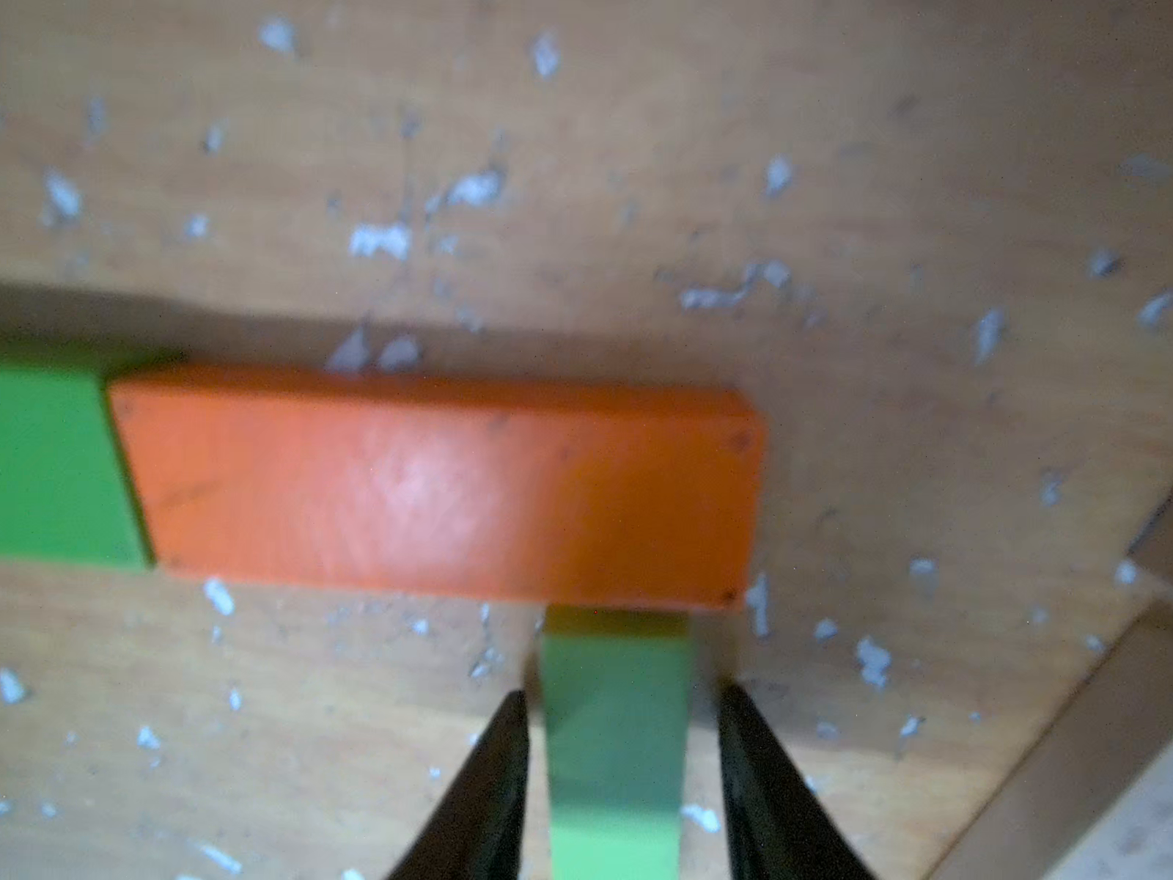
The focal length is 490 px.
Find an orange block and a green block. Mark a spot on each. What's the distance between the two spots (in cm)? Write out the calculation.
Orange block: pixel (434, 489), depth ≈ 7.0 cm
Green block: pixel (612, 762), depth ≈ 8.7 cm
Difference across the image ≈ 5.3 cm
Depth difference = 8.7 - 7.0 = 1.7 cm
Total distance = √(difference across the image² + depth difference²) = √(5.3² + 1.7²) = 5.6 cm
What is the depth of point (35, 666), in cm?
10.0
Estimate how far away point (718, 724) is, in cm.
9.6
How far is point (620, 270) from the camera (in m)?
0.072
